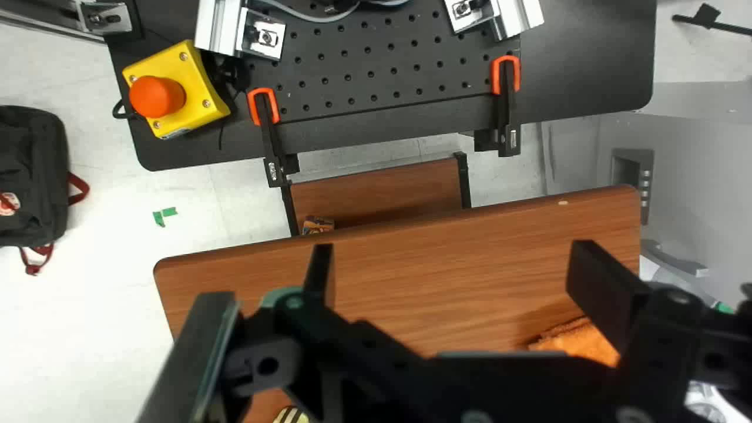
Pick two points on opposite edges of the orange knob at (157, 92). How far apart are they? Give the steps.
Real size ≈ 4.0 cm
Edges: (154, 118), (160, 77)
Size in the image = √((160 − 154)² + (118 − 77)²) = 41 px
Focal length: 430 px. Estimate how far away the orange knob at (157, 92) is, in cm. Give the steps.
Distance from the camera = focal length × real size ÷ size in the image = 430 × 4.0 ÷ 41 = 42.0 cm
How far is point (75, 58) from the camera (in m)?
1.166
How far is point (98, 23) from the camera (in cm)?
44.1
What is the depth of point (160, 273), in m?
0.526
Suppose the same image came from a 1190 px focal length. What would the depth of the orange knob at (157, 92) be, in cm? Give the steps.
Distance from the camera = focal length × real size ÷ size in the image = 1190 × 4.0 ÷ 41 = 116.1 cm
